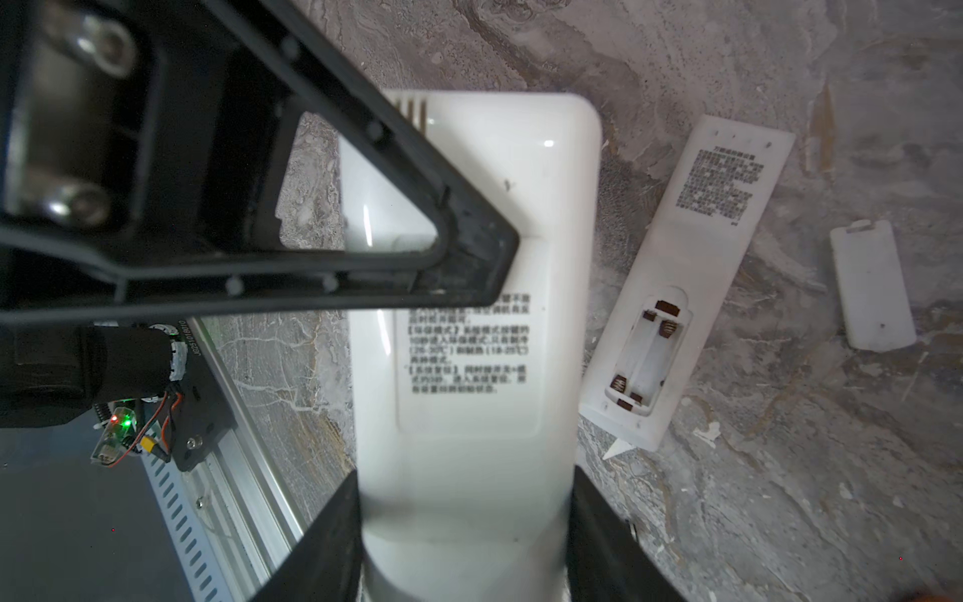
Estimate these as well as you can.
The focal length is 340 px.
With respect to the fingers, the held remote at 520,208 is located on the right.
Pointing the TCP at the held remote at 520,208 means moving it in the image up.
